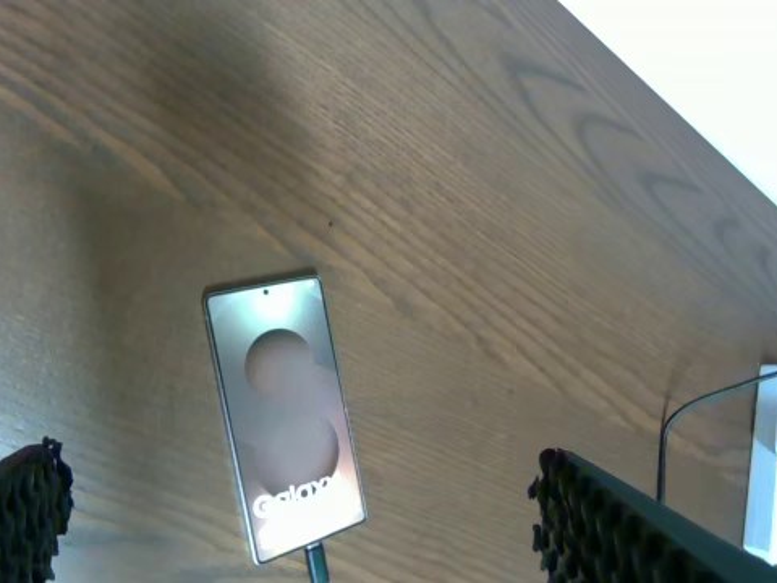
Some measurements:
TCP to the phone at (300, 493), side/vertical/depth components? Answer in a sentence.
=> 8 mm left, 181 mm down and 164 mm forward to get there.
